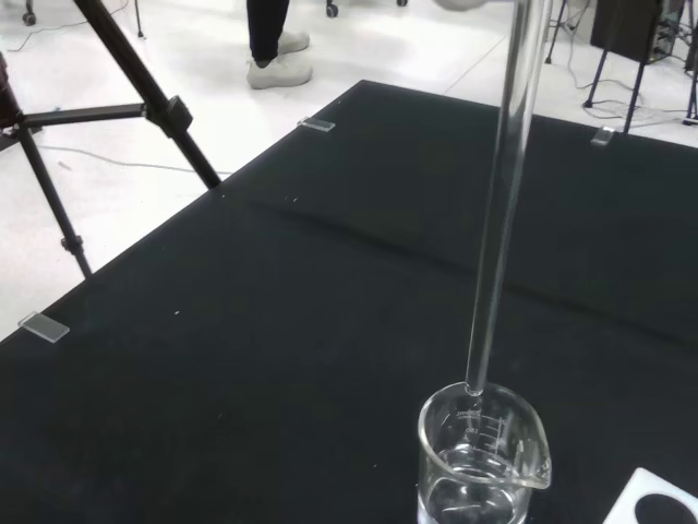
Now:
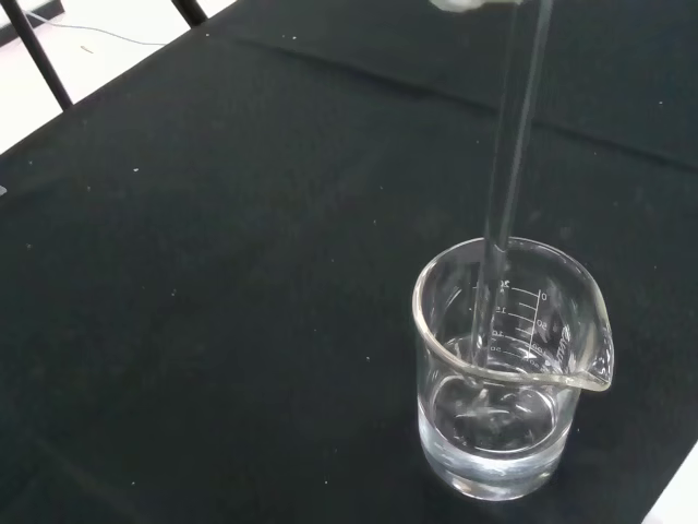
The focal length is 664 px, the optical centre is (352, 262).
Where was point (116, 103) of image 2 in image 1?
[154, 254]
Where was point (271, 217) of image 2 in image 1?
[290, 353]
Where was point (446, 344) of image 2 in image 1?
[439, 454]
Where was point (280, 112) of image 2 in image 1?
[290, 265]
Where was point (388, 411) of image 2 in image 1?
[392, 507]
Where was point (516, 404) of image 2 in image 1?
[488, 500]
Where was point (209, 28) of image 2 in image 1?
[225, 190]
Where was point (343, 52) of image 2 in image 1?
[336, 214]
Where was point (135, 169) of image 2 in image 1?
[177, 312]
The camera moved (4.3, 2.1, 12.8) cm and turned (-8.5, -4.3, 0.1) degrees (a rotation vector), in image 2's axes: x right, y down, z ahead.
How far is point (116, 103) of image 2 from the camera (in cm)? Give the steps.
Same point in image 1: (154, 254)
Lens distortion: small
Corrected for the turn = (154, 254) rotated by (8.5, 4.3, -0.1) degrees = (205, 156)
Shift in x = 205 - 116 = 89 px
Pixels from centre = 205 - 352 = -147 px
Depth = (focal length * move right - pixels from centre * move ahead) / shift = (664 * 4.3 - (-147) * 12.8) / 89 = (2855.2 - (-1881.6)) / 89 = 4736.8 / 89 = 53.2 cm
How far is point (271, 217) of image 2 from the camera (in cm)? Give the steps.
Same point in image 1: (290, 353)
Lens distortion: small
Corrected for the turn = (290, 353) rotated by (8.5, 4.3, -0.1) degrees = (341, 254)
Shift in x = 341 - 271 = 70 px
Pixels from centre = 341 - 352 = -11 px
Depth = (focal length * move right - pixels from centre * move ahead) / shift = (664 * 4.3 - (-11) * 12.8) / 70 = (2855.2 - (-140.8)) / 70 = 2996 / 70 = 42.8 cm
